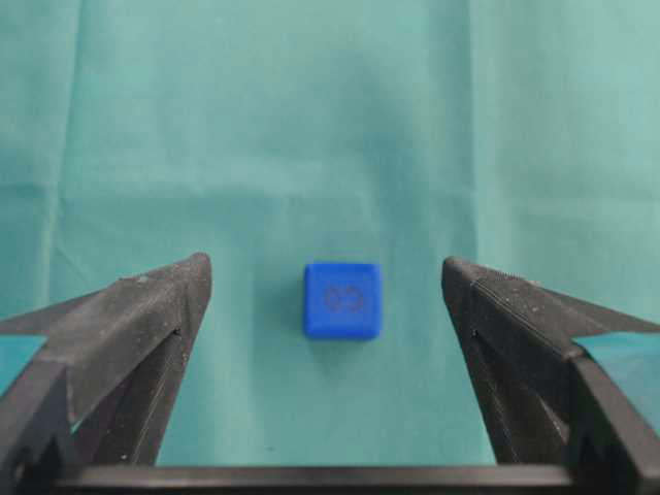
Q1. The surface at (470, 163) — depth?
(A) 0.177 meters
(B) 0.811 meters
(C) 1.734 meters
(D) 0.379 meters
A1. (D)

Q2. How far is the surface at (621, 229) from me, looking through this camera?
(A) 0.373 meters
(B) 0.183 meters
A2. (A)

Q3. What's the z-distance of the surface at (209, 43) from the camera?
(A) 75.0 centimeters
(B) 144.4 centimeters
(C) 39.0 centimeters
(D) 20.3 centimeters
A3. (C)

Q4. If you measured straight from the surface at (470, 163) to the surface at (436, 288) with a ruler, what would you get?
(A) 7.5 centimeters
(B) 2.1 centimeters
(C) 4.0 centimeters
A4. (A)

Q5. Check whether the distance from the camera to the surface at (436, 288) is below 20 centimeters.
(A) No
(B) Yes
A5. (A)

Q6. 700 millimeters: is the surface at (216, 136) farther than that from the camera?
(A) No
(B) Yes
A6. (A)

